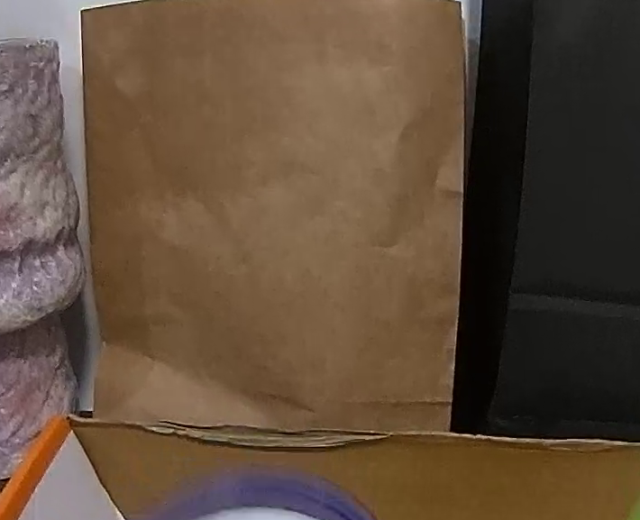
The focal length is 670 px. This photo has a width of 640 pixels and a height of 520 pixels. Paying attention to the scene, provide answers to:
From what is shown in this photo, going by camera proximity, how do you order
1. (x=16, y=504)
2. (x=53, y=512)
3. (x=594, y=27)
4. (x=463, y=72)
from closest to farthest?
(x=16, y=504) < (x=53, y=512) < (x=594, y=27) < (x=463, y=72)

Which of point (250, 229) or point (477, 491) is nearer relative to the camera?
point (477, 491)

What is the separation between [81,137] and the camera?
0.381 m

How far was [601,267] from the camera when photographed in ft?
0.995

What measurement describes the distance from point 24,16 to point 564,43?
1.006 feet

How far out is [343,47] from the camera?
0.329 meters

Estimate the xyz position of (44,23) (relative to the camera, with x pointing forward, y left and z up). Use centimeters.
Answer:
(37.5, 16.3, 15.3)

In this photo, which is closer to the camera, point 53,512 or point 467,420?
point 53,512

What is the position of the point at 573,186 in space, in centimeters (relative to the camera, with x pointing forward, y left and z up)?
(29.5, -11.6, 3.8)

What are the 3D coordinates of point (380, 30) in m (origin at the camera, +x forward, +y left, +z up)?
(0.328, -0.032, 0.118)

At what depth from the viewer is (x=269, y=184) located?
34.2 cm

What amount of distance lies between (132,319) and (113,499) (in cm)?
11.3

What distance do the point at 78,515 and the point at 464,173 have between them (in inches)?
10.22

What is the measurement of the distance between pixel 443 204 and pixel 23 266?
0.215 meters

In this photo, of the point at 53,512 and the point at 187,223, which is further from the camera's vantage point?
the point at 187,223

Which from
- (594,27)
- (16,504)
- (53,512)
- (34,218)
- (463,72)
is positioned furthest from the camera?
(463,72)

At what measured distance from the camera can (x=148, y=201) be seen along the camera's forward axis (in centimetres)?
35.6

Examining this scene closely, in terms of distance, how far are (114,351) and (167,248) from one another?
7.5cm

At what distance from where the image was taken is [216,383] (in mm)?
366

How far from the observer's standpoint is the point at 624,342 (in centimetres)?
31.2

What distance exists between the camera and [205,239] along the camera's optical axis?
13.77 inches

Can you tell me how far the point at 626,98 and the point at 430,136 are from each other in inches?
4.04

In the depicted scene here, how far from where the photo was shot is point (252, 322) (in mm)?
352
